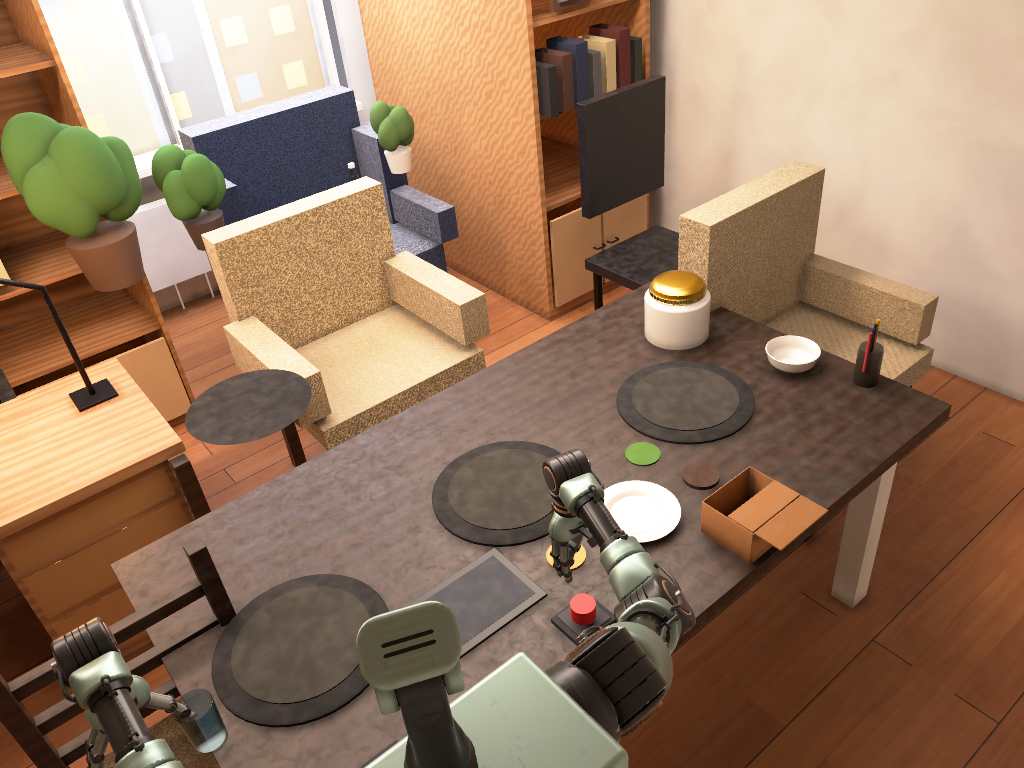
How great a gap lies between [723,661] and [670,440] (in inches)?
31.65

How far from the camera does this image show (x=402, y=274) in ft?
10.809

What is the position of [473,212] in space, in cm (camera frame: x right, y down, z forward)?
(-21.0, -93.4, 446.9)

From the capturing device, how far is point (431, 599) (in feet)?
6.227

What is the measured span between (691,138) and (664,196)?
40.7 cm

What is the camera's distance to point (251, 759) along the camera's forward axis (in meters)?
1.623

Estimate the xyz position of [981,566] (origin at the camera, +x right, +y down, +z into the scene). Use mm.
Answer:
(1588, 617, 2778)

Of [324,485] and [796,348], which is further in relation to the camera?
[796,348]

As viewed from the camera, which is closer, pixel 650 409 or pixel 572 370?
pixel 650 409

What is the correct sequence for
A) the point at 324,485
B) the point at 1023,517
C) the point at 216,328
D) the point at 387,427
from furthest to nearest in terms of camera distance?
1. the point at 216,328
2. the point at 1023,517
3. the point at 387,427
4. the point at 324,485

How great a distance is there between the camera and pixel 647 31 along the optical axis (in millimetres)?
3935

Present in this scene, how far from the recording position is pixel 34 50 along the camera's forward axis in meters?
3.172

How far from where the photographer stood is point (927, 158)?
332.7 centimetres

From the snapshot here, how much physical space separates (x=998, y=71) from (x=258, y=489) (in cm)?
294.3

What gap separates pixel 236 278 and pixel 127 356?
0.913 metres

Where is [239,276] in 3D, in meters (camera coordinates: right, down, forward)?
(-0.998, -0.394, 3.007)

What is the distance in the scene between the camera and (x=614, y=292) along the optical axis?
4.524 m

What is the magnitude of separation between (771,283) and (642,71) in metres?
1.606

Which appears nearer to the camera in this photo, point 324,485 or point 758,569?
point 758,569

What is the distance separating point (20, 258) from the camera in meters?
3.481

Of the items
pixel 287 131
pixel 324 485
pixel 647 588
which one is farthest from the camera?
pixel 287 131

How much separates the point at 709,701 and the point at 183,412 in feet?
8.757

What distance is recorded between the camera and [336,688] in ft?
5.647
